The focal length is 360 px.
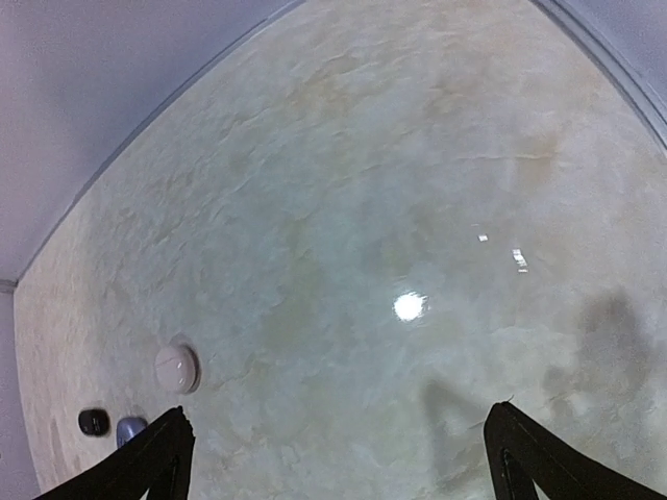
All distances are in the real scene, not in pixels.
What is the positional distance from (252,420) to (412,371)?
14.3 centimetres

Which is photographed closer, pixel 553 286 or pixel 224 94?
pixel 553 286

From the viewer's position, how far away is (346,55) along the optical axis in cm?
30.4

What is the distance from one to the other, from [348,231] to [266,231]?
0.077 metres

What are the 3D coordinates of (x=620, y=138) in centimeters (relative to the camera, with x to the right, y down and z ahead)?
(20.4, -7.9, 18.8)

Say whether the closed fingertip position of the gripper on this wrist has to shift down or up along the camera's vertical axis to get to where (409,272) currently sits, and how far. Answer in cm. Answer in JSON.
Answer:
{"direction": "up", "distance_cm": 3.6}

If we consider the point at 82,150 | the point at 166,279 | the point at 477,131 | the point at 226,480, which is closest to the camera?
the point at 477,131

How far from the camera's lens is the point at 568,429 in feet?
0.565

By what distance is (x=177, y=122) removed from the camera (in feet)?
1.309

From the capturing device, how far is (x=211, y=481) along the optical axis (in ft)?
0.909

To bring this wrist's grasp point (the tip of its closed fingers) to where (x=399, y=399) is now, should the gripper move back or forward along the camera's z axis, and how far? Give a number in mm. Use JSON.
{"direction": "forward", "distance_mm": 132}

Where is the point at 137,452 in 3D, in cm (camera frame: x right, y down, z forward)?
(-4.7, 4.8, 6.5)

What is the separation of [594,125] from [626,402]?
19.1 cm

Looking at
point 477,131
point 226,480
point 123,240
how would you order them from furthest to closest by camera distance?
point 123,240 > point 226,480 > point 477,131

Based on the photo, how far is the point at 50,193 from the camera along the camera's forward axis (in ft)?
1.629

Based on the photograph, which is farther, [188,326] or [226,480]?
[188,326]

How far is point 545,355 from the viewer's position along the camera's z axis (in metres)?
0.190

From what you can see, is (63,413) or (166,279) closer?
(166,279)

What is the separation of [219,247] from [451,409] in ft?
0.790

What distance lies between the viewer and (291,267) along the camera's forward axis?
282 mm

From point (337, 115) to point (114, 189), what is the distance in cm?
35.3

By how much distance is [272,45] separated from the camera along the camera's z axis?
0.353 meters

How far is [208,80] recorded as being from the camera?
0.390 metres

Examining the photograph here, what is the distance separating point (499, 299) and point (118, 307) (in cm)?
41.4

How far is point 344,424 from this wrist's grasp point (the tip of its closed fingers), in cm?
16.3

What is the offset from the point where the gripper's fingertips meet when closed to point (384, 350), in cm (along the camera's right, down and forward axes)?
(3.3, 1.7, 14.4)

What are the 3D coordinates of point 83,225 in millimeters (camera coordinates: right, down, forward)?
(-399, -37, 469)
